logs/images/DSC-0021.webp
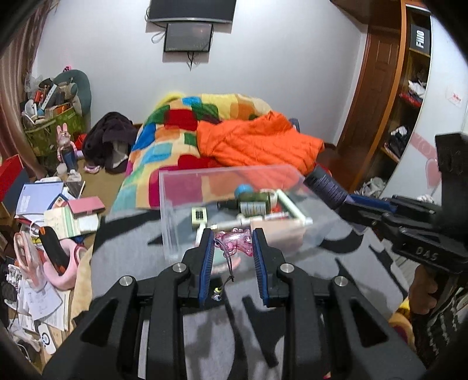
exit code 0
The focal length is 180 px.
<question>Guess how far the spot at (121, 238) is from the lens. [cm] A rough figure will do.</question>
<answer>~24 cm</answer>
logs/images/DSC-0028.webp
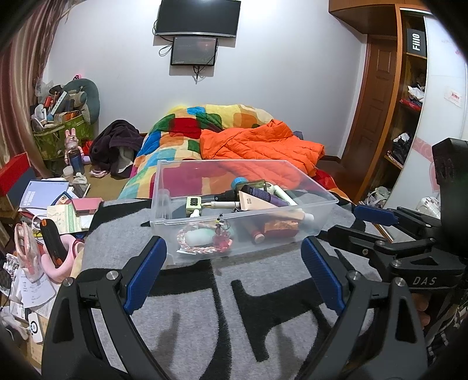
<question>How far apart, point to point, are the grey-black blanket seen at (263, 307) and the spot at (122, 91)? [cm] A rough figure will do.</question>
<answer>~189 cm</answer>
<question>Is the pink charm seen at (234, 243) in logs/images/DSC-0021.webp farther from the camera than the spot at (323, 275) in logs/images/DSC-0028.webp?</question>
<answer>yes</answer>
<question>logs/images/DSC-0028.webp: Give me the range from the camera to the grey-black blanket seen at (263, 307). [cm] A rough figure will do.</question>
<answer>~16 cm</answer>
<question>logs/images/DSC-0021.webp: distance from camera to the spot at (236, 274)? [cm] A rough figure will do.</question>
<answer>~22 cm</answer>
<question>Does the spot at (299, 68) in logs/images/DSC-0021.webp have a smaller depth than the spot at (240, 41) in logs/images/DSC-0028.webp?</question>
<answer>no</answer>
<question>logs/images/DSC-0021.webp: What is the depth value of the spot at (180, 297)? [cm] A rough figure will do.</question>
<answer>~6 cm</answer>
